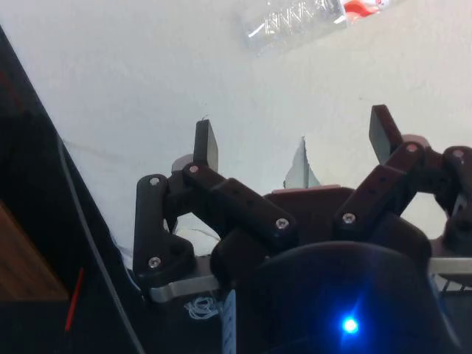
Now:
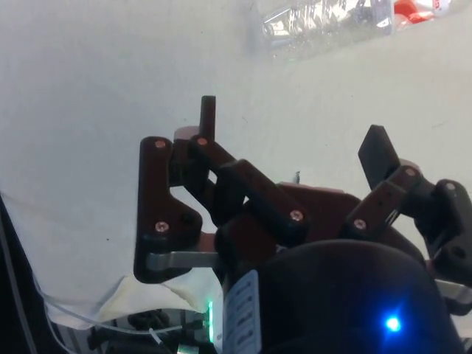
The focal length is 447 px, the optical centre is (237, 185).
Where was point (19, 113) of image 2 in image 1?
[85, 110]
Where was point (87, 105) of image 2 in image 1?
[132, 100]
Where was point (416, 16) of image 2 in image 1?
[364, 11]
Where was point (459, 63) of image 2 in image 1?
[422, 36]
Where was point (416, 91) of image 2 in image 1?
[390, 63]
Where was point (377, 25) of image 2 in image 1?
[334, 22]
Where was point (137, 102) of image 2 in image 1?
[168, 94]
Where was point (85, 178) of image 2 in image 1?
[137, 155]
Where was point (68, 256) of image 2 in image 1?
[133, 215]
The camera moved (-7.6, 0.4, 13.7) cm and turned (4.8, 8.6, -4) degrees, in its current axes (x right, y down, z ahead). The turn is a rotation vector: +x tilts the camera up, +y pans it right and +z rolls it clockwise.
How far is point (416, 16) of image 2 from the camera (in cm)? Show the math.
Same point in image 1: (364, 11)
Lens distortion: small
Corrected for the turn = (364, 11) rotated by (-4.8, -8.6, 4) degrees = (301, 64)
Disparity in x = 301 - 416 = -115 px
Pixels from centre = 301 - 237 = 64 px
Depth = (focal length × move right - pixels from centre × move ahead) / disparity = (447 × (-7.6) - 64 × 13.7) / (-115) = (-3397.2 - 876.8) / (-115) = -4274 / (-115) = 37.2 cm
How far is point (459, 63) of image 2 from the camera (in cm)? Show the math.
Same point in image 1: (422, 36)
Lens distortion: small
Corrected for the turn = (422, 36) rotated by (-4.8, -8.6, 4) degrees = (352, 93)
Disparity in x = 352 - 459 = -107 px
Pixels from centre = 352 - 237 = 115 px
Depth = (focal length × move right - pixels from centre × move ahead) / disparity = (447 × (-7.6) - 115 × 13.7) / (-107) = (-3397.2 - 1575.5) / (-107) = -4972.7 / (-107) = 46.5 cm
